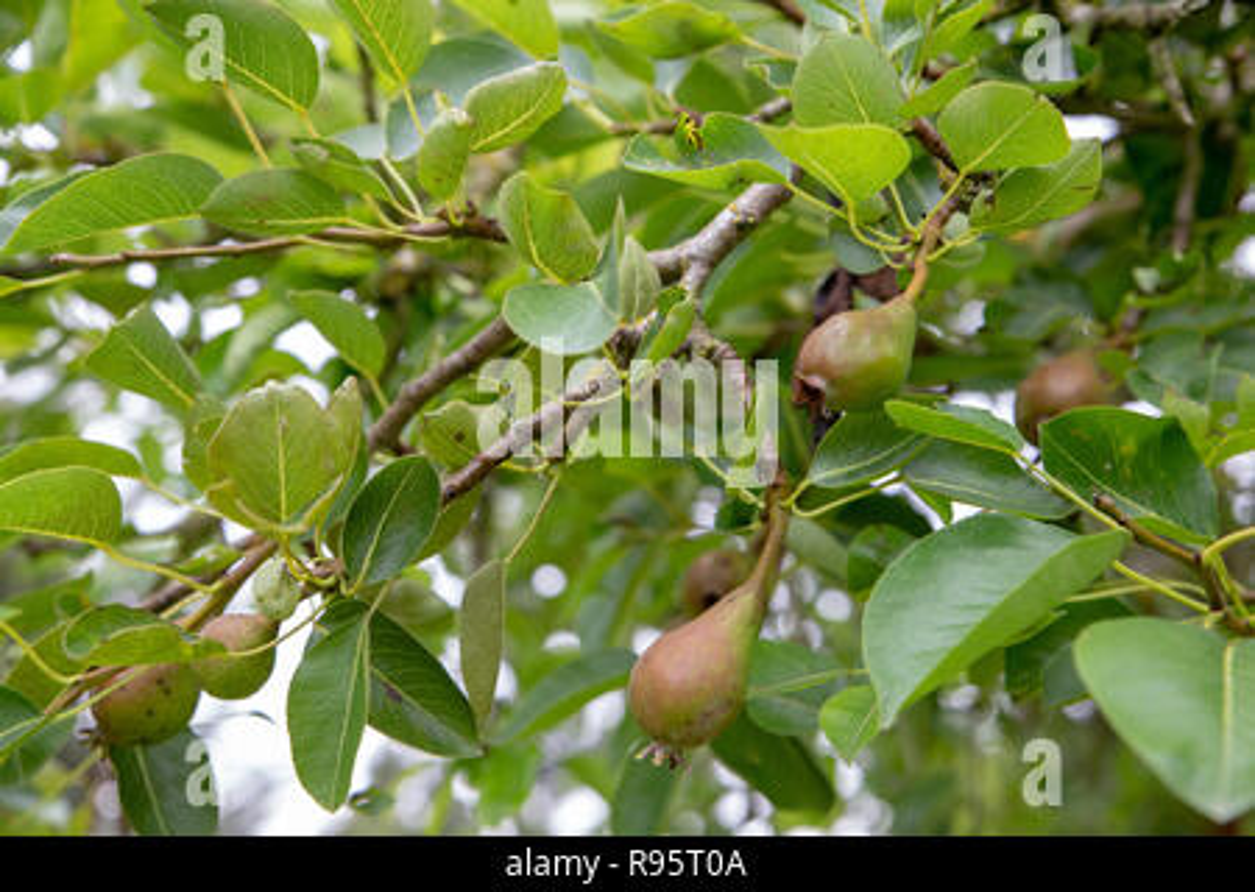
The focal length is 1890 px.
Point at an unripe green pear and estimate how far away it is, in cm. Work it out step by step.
Pixel: (704, 662)
Edges: (648, 751), (785, 517)
Size in the image = √((785 - 648)² + (751 - 517)²) = 271 px
True size ≈ 6.5 cm
Distance = focal length × true size / size in the image = 1890 × 6.5 / 271 = 45.3 cm
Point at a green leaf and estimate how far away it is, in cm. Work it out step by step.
Pixel: (971, 597)
Edges: (865, 662), (1122, 531)
Size in the image = √((1122 - 865)² + (662 - 531)²) = 288 px
True size ≈ 6.1 cm
Distance = focal length × true size / size in the image = 1890 × 6.1 / 288 = 40.0 cm
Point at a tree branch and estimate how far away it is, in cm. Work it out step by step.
Pixel: (299, 241)
Edges: (54, 263), (500, 229)
Size in the image = √((500 - 54)² + (263 - 229)²) = 447 px
True size ≈ 12.2 cm
Distance = focal length × true size / size in the image = 1890 × 12.2 / 447 = 51.6 cm
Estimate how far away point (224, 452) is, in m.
0.429
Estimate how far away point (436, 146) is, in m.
0.469
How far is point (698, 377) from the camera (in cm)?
47.9
